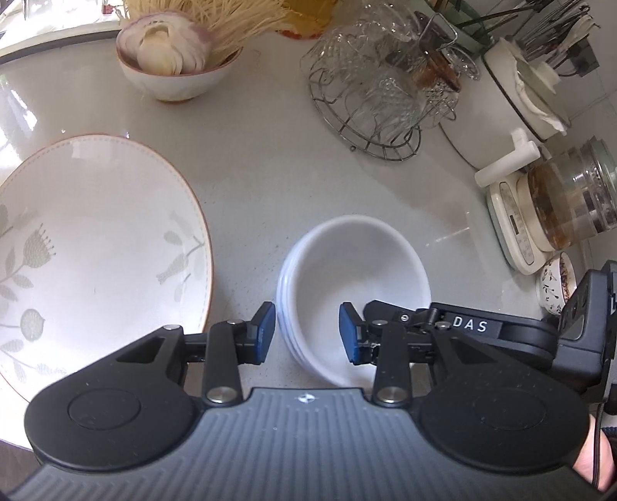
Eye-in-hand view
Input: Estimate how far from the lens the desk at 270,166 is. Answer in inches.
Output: Its depth is about 10.1 inches.
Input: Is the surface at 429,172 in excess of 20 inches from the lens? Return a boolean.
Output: false
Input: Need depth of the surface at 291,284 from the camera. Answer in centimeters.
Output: About 16.4 centimeters.
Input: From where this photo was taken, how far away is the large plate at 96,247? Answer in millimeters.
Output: It's 165 millimeters away.
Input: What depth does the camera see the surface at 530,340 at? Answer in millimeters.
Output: 109 millimeters.
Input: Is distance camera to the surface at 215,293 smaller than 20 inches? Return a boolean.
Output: true
